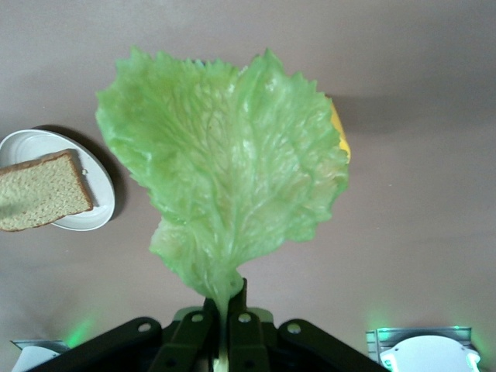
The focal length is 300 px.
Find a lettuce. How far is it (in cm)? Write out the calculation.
Position in the image: (225, 178)
Endpoints: (132, 52), (299, 241)
Span in pixels = sqrt((299 - 132)^2 + (241 - 52)^2) = 252 px
Real span ≈ 10.5 cm
Depth = focal length * real span / span in pixels = 300 * 10.5 / 252 = 12.5 cm
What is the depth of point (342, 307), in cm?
60.6
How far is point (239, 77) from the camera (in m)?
0.12
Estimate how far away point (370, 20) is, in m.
0.33
